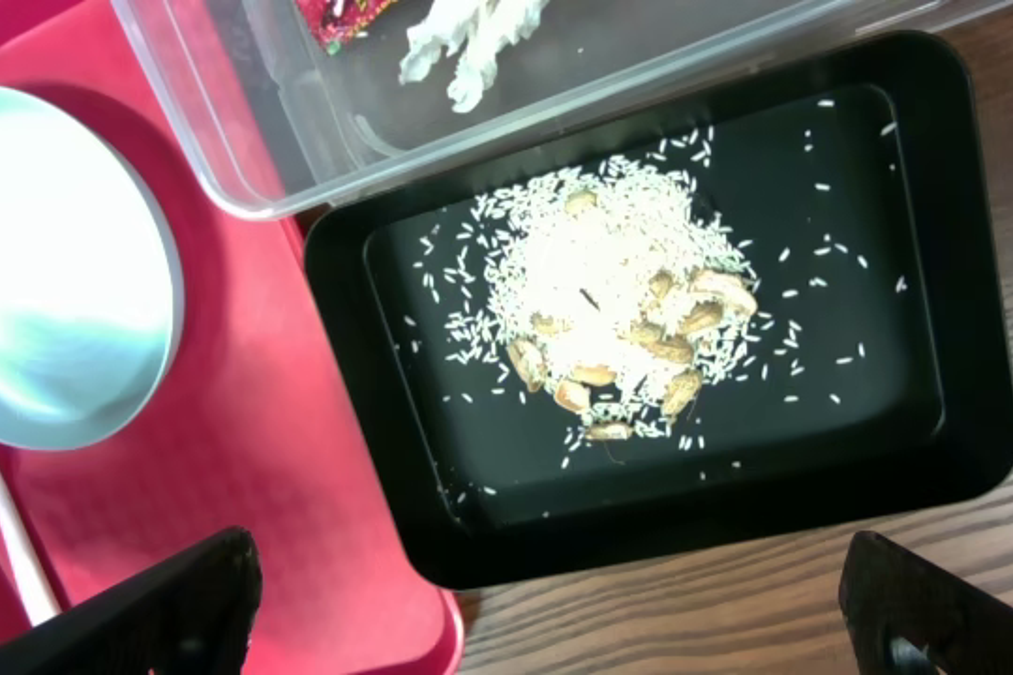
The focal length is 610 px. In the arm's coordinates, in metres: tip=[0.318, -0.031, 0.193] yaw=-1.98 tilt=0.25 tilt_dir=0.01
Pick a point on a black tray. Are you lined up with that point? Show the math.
Black tray: pixel (912, 449)
Spot straight below the gripper: (595, 329)
Gap right in the image ≈ 0.148 m
Gap up in the image ≈ -0.052 m
Image right, in the arm's axes = (cos(yaw), sin(yaw)) = (cos(-1.98), sin(-1.98)) = (-0.398, -0.917)
Image up, in the arm's axes = (-sin(yaw), cos(yaw)) = (0.917, -0.398)
Move = gap right * image right + gap up * image up = 0.148 * (-0.398, -0.917) + (-0.052) * (0.917, -0.398) = (-0.107, -0.115) m
New position = tip + move = (0.318, -0.031) + (-0.107, -0.115) = (0.211, -0.146) m
Length of the move = sqrt((-0.107)^2 + (-0.115)^2) = 0.157 m
Lined up (within 0.02 m)? 0.157 >= 0.02, so no
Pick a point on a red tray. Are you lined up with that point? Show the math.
Red tray: pixel (241, 452)
Spot straight below the gripper: (595, 329)
Gap right in the image ≈ -0.191 m
Gap up in the image ≈ -0.076 m
Image right, in the arm's axes = (cos(yaw), sin(yaw)) = (cos(-1.98), sin(-1.98)) = (-0.398, -0.917)
Image up, in the arm's axes = (-sin(yaw), cos(yaw)) = (0.917, -0.398)
Move = gap right * image right + gap up * image up = -0.191 * (-0.398, -0.917) + (-0.076) * (0.917, -0.398) = (0.006, 0.205) m
New position = tip + move = (0.318, -0.031) + (0.006, 0.205) = (0.324, 0.174) m
Length of the move = sqrt(0.006^2 + 0.205^2) = 0.205 m
Lined up (within 0.02 m)? 0.205 >= 0.02, so no
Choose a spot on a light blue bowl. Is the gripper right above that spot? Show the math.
Light blue bowl: pixel (70, 282)
Spot straight below the gripper: (595, 329)
Gap right in the image ≈ -0.277 m
Gap up in the image ≈ 0.016 m
Image right, in the arm's axes = (cos(yaw), sin(yaw)) = (cos(-1.98), sin(-1.98)) = (-0.398, -0.917)
Image up, in the arm's axes = (-sin(yaw), cos(yaw)) = (0.917, -0.398)
Move = gap right * image right + gap up * image up = -0.277 * (-0.398, -0.917) + 0.016 * (0.917, -0.398) = (0.125, 0.248) m
New position = tip + move = (0.318, -0.031) + (0.125, 0.248) = (0.443, 0.217) m
Length of the move = sqrt(0.125^2 + 0.248^2) = 0.278 m
Lined up (within 0.02 m)? 0.278 >= 0.02, so no
